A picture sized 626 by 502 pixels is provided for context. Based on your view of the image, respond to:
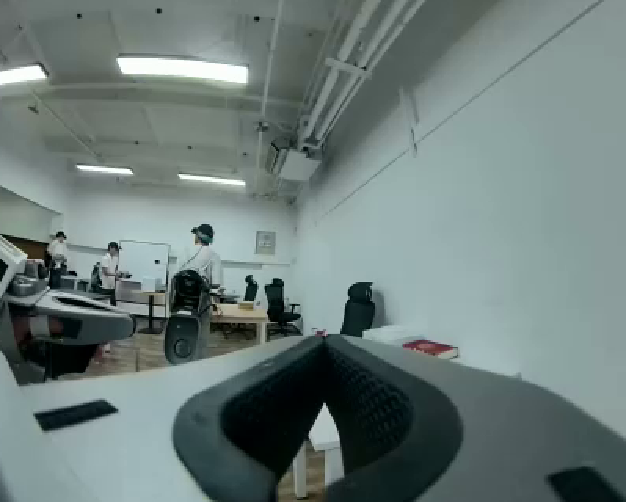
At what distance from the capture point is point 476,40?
35.59 inches

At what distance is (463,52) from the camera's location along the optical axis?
3.342ft

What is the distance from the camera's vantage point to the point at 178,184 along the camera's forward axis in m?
4.869

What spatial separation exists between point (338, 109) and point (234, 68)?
102.5 cm

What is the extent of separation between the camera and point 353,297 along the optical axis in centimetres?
210.0

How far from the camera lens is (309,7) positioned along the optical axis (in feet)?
4.995

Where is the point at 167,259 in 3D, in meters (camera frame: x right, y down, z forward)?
(-3.231, 0.259, 4.870)

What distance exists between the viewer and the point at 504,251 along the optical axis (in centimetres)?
93.1

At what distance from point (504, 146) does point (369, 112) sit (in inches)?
68.91

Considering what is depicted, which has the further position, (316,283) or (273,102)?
(316,283)

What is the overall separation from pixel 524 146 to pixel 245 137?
390.5 centimetres

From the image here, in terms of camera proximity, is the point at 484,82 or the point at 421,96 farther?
the point at 421,96

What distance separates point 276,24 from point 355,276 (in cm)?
243.2

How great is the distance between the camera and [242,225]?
5.451 metres

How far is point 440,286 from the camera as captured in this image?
4.413 ft

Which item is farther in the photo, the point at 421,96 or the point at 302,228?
the point at 302,228

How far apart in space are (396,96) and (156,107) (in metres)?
3.413

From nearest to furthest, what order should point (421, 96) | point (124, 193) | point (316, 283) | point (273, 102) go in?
1. point (421, 96)
2. point (273, 102)
3. point (316, 283)
4. point (124, 193)

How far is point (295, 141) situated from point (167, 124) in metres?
2.268

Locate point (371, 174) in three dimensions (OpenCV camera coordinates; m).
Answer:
(0.577, -0.750, 2.226)

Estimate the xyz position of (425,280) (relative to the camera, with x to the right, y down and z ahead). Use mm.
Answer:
(735, 204, 1470)

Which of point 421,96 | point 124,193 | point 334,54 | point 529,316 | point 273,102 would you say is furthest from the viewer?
point 124,193

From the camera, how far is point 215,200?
17.265ft
